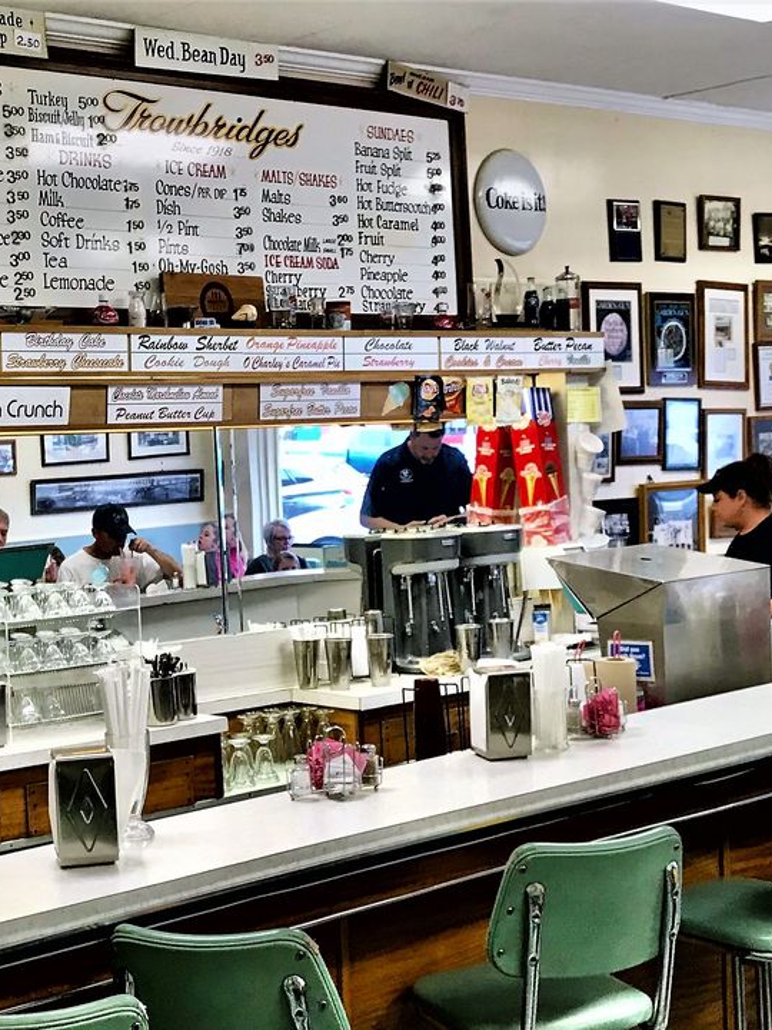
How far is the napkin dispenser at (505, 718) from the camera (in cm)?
364.3
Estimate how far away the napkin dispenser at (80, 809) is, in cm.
285.2
